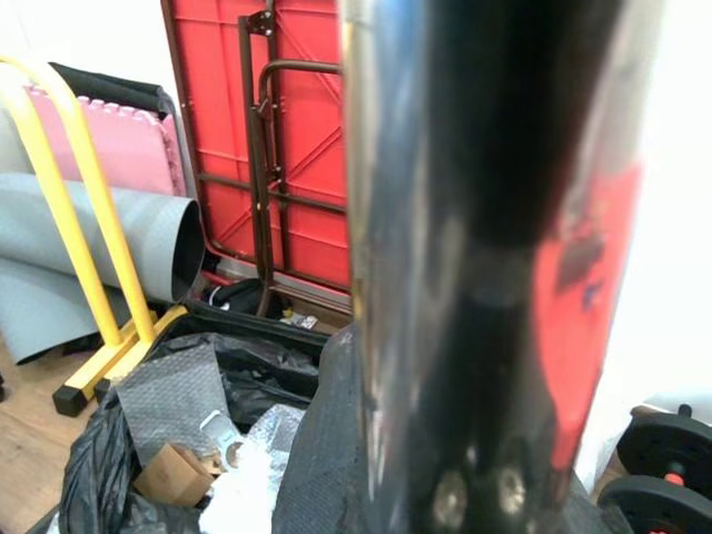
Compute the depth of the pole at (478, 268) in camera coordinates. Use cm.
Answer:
About 6.6 cm.
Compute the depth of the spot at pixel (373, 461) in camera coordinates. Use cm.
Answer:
About 8.0 cm.
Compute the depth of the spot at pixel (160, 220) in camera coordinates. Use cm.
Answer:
About 104.0 cm.
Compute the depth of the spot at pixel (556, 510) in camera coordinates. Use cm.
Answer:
About 7.8 cm.
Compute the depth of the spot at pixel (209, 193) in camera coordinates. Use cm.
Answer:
About 111.9 cm.
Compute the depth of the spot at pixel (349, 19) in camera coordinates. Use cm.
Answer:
About 6.4 cm.
